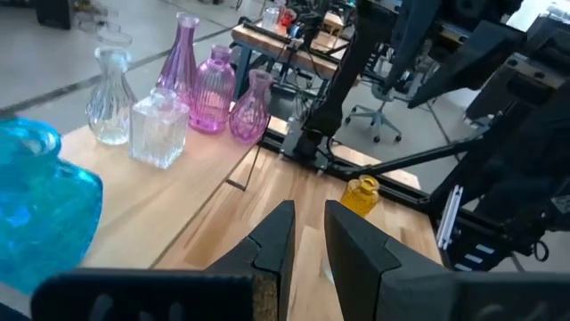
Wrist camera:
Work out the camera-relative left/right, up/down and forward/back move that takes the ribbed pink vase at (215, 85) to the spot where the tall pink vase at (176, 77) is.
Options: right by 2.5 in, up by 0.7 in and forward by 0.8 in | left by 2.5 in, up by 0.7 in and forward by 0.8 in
left by 2.5 in, up by 0.7 in and forward by 0.8 in

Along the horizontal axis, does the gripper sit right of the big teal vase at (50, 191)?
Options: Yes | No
Yes

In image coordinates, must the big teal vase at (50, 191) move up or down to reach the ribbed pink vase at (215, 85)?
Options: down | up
up

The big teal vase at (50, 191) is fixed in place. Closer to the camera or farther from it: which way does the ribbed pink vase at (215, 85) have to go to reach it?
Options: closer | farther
closer

